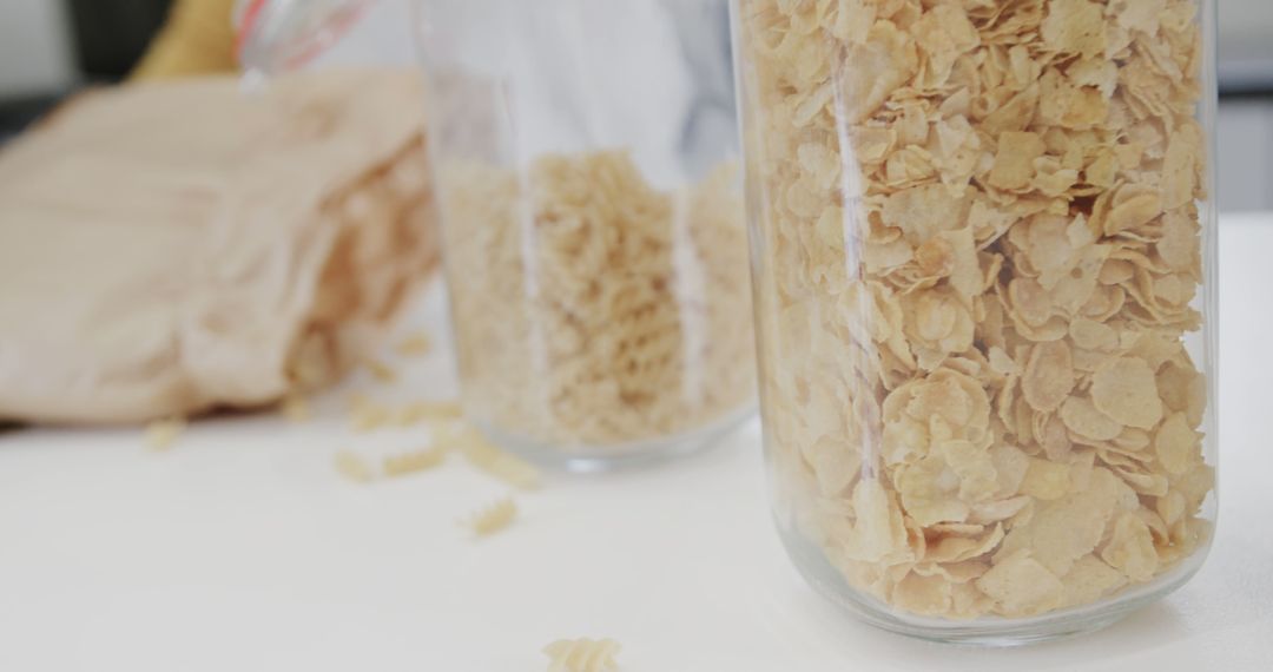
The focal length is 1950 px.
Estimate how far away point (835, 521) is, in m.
0.464
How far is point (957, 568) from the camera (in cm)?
44.5
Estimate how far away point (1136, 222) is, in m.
0.437
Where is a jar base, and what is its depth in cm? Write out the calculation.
Position in the image: (981, 626)
Opposite edges: (797, 570), (1182, 585)
Apparent span = √((1182 - 797)² + (585 - 570)²) = 385 px
True span ≈ 9.0 cm
Depth = focal length × true span / apparent span = 1950 × 9.0 / 385 = 45.6 cm
